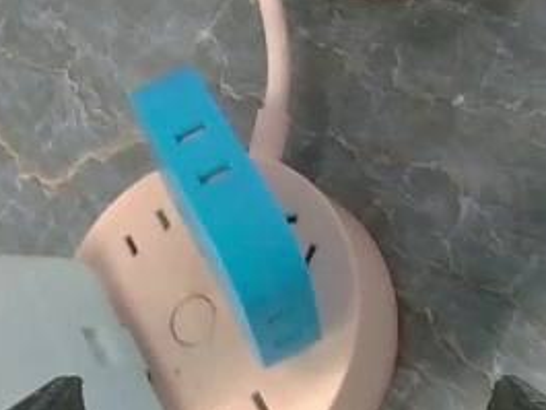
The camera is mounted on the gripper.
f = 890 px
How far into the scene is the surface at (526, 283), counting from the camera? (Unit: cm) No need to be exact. 24 centimeters
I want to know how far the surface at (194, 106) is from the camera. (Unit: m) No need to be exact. 0.20 meters
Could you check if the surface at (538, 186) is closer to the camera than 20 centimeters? no
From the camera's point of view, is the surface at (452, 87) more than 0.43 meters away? no
